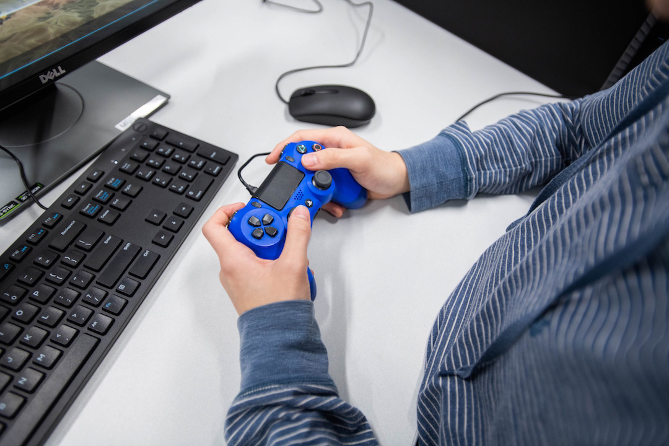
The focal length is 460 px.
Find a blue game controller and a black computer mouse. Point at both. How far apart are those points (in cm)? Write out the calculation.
Blue game controller: pixel (287, 197), depth ≈ 46.5 cm
Black computer mouse: pixel (332, 106), depth ≈ 59.1 cm
Gap in the image plane ≈ 13.1 cm
Depth gap = 59.1 - 46.5 = 12.6 cm
Straight-line distance = √(gap in the image plane² + depth gap²) = √(13.1² + 12.6²) = 18.2 cm
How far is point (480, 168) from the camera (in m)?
0.54
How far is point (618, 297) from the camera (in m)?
0.31
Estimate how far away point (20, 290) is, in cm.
41.2
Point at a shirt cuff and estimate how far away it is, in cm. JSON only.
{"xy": [282, 346], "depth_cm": 39.5}
